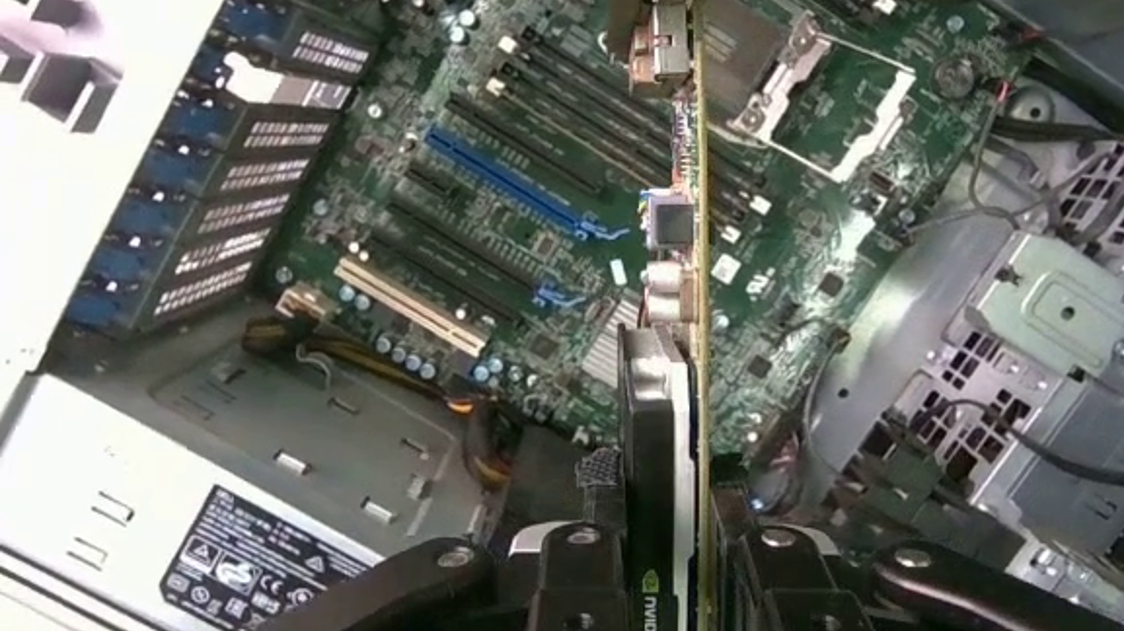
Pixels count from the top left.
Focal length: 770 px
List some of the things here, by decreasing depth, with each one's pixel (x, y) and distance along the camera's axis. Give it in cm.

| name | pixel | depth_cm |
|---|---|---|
| black cable | [1006, 148] | 41.6 |
| black cable | [482, 454] | 34.9 |
| black cable | [267, 335] | 34.1 |

